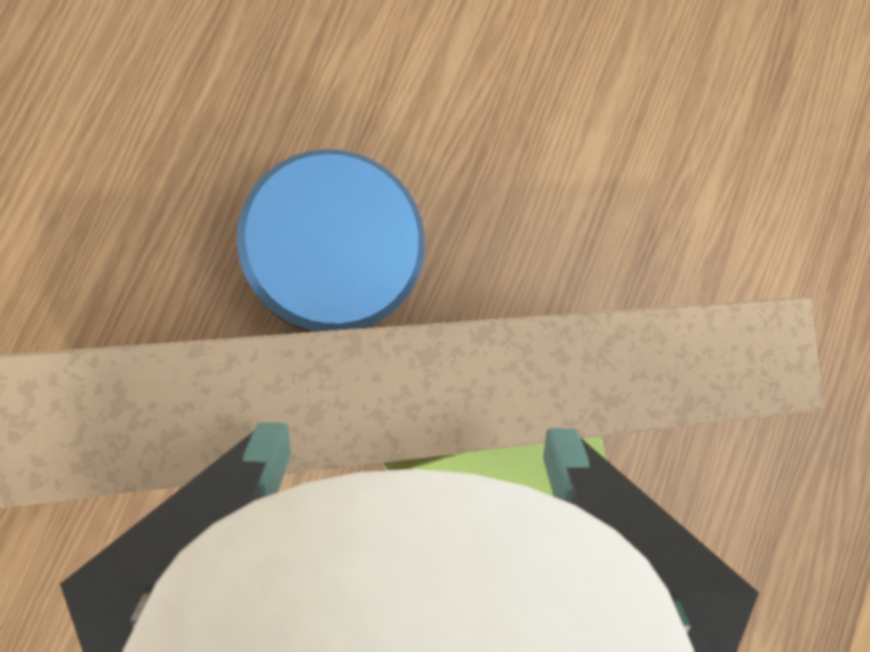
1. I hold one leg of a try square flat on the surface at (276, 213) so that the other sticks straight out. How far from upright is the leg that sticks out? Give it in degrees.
0
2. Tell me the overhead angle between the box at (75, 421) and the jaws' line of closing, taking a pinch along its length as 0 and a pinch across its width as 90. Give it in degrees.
6
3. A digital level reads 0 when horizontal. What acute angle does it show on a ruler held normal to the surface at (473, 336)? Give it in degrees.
90
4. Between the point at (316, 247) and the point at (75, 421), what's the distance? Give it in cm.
13.8
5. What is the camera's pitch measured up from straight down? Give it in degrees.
12
